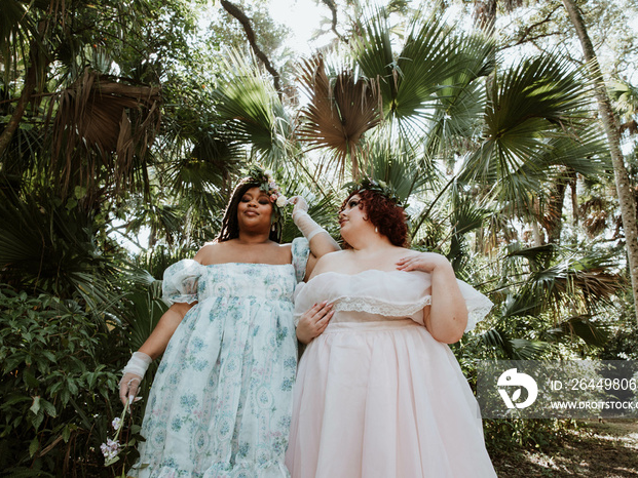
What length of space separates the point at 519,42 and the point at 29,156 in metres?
12.3

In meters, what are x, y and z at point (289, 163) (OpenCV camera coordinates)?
(-0.29, -0.73, 4.43)

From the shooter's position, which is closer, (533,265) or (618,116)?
(533,265)

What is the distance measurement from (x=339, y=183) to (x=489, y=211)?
227 centimetres

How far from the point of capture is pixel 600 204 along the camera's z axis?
15244 mm

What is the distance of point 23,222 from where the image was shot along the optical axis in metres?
3.10

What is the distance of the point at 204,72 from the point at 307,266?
3.59 metres

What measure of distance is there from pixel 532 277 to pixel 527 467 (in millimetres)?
2471

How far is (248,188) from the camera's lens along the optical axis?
97.1 inches

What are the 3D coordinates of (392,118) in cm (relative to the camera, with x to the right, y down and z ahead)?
(68, -112, 425)

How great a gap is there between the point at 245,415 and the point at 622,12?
1547 cm

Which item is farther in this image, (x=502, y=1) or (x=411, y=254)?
(x=502, y=1)

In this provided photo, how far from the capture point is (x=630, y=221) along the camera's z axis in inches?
323

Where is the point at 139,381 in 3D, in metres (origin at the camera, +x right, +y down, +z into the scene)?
(-0.82, 0.65, 2.09)

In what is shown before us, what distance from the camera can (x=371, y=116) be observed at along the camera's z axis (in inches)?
151

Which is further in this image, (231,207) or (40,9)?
(40,9)

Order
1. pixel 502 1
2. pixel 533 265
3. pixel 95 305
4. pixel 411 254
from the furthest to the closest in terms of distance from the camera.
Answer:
pixel 502 1 > pixel 533 265 > pixel 95 305 > pixel 411 254

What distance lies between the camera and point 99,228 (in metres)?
4.39

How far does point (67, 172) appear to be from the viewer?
3459 millimetres

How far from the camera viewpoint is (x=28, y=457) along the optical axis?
226 centimetres

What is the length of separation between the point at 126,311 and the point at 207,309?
55.5 inches

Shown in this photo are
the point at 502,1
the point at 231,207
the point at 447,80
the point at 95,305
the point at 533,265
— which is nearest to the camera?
the point at 231,207

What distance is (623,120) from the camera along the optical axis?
16.8 meters
